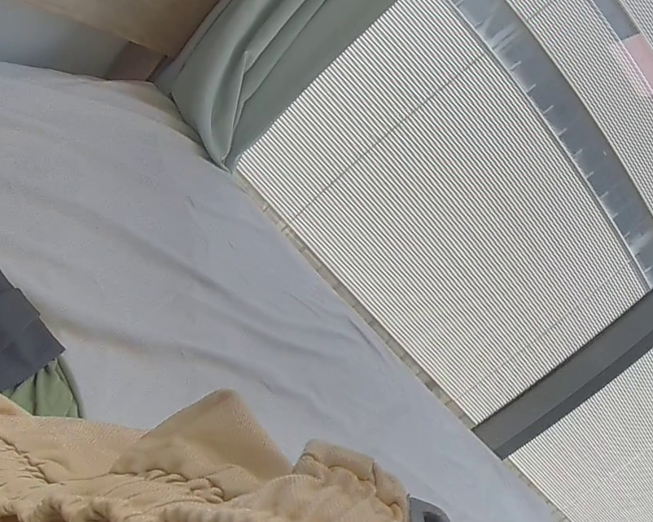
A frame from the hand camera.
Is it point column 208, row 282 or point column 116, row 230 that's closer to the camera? Point column 116, row 230
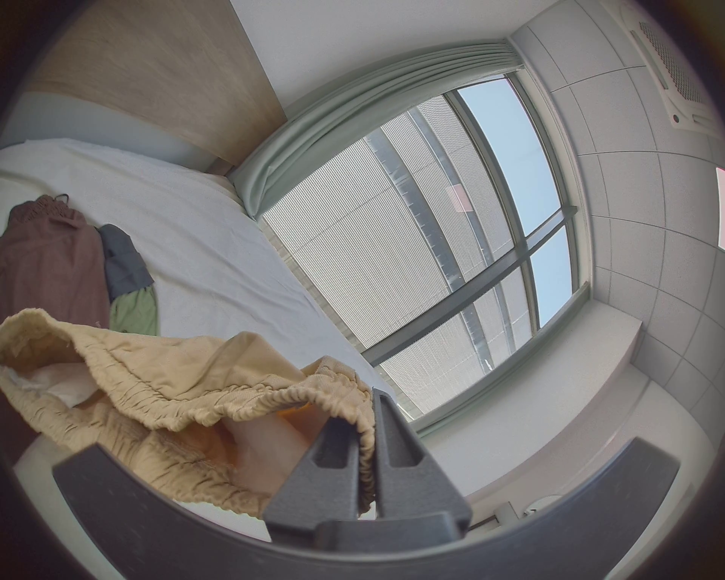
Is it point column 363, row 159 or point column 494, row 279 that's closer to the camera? Point column 363, row 159
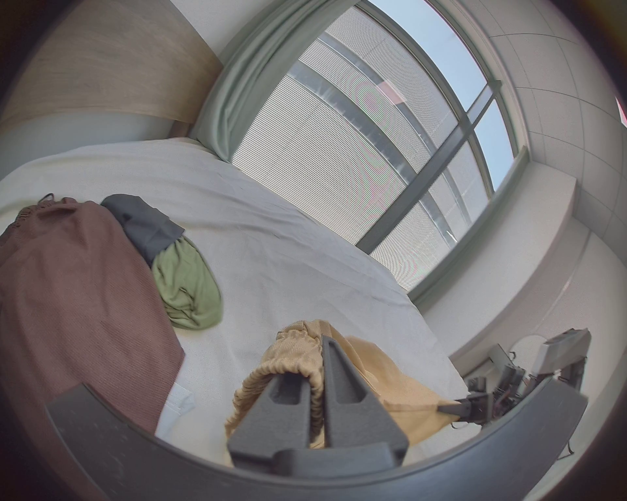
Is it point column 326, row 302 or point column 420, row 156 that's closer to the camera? Point column 326, row 302
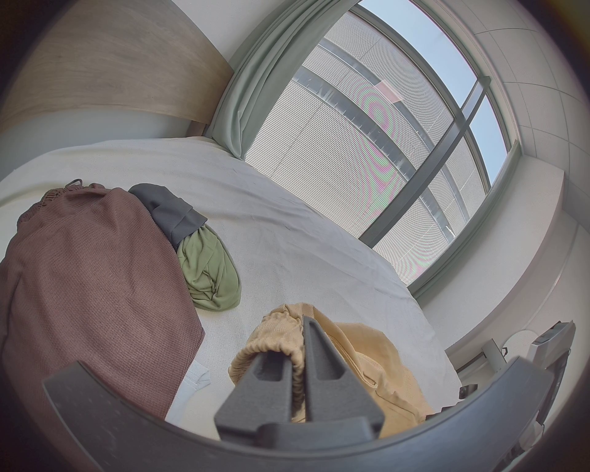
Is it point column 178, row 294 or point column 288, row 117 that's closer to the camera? Point column 178, row 294
